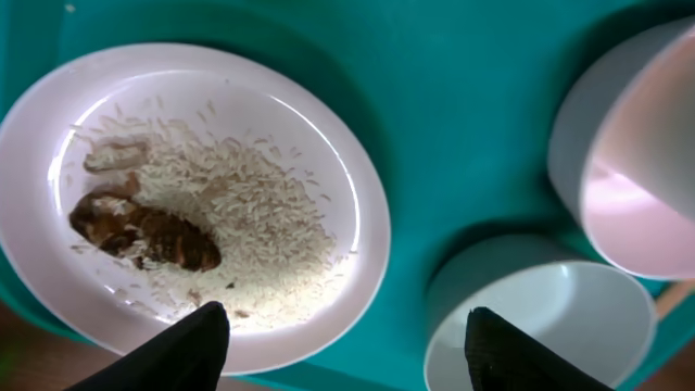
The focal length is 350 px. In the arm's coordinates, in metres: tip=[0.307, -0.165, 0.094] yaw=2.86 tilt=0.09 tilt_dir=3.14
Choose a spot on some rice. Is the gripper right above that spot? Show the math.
Rice: pixel (213, 180)
Going straight down, the gripper lands at: (333, 190)
Gap right in the image ≈ -0.057 m
Gap up in the image ≈ 0.006 m
Image right, in the arm's axes = (cos(yaw), sin(yaw)) = (cos(2.86), sin(2.86)) = (-0.961, 0.278)
Image up, in the arm's axes = (-sin(yaw), cos(yaw)) = (-0.278, -0.961)
Move = gap right × image right + gap up × image up = -0.057 × (-0.961, 0.278) + 0.006 × (-0.278, -0.961) = (0.053, -0.022) m
Goal = tip + move = (0.307, -0.165) + (0.053, -0.022) = (0.360, -0.187) m
Length of the move = √(0.053² + (-0.022)²) = 0.057 m
Lined up (within 0.02 m)? 0.057 ≥ 0.02, so no
